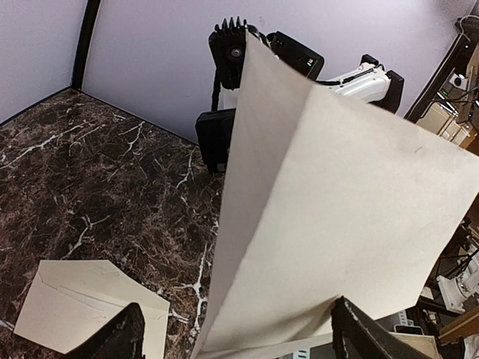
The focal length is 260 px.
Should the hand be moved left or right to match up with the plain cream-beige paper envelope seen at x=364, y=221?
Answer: Right.
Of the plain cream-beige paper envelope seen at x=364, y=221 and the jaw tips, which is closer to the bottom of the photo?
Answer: The jaw tips.
